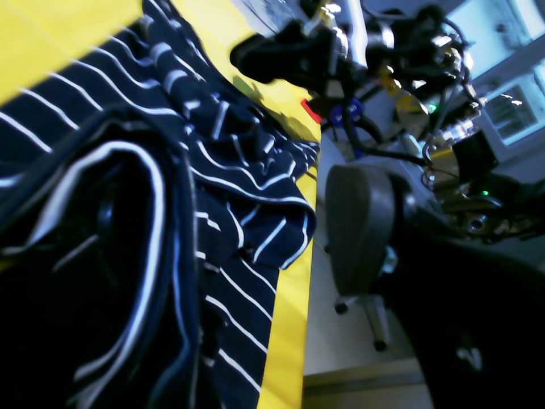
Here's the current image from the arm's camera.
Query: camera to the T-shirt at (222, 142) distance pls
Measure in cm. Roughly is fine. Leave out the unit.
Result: 24
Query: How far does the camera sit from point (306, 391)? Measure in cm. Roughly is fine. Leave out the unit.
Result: 27
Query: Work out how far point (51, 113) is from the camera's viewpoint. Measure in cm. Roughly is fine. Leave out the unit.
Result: 17
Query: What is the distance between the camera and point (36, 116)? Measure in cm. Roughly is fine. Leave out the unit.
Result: 17
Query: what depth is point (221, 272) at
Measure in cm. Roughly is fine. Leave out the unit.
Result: 22
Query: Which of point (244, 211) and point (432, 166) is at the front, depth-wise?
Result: point (244, 211)
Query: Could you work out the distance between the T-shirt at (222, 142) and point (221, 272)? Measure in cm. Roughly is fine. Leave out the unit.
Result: 10
